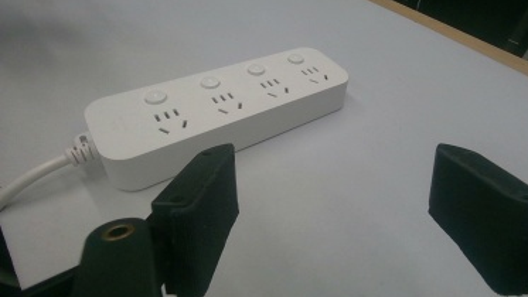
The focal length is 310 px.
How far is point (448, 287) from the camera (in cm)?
18.3
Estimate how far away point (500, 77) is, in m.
0.38
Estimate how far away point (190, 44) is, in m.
0.34
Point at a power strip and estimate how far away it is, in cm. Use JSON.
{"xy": [220, 108], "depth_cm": 22.3}
